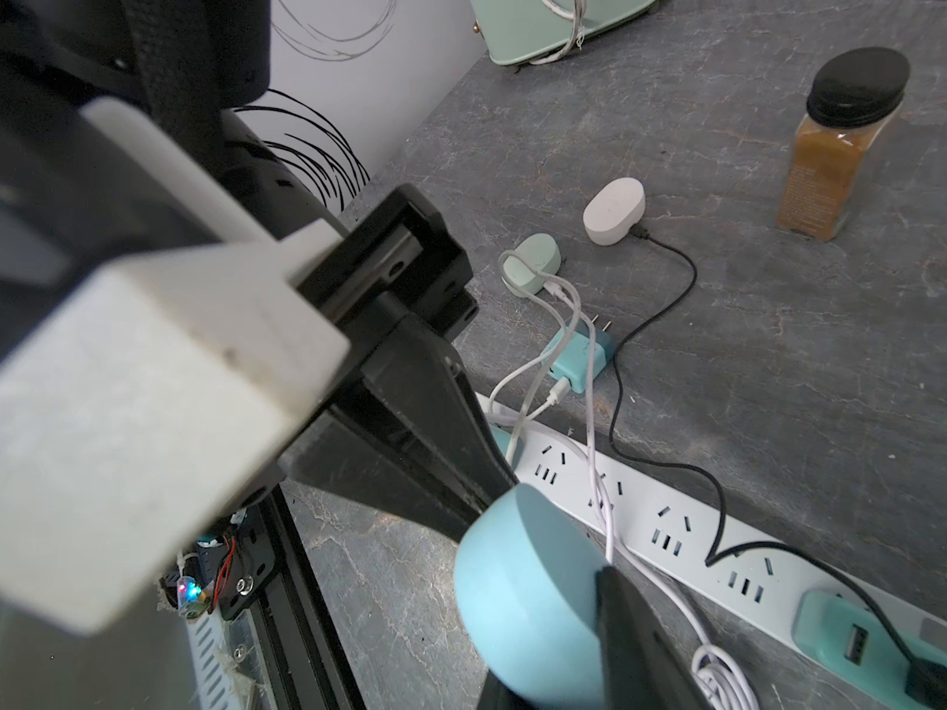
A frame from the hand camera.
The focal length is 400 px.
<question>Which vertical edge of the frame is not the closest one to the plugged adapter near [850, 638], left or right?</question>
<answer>left</answer>
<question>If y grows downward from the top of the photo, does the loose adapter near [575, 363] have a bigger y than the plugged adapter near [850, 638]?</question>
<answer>no</answer>
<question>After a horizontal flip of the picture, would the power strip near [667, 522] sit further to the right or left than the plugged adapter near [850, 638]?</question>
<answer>right</answer>
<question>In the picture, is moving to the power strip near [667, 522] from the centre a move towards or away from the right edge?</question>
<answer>towards</answer>
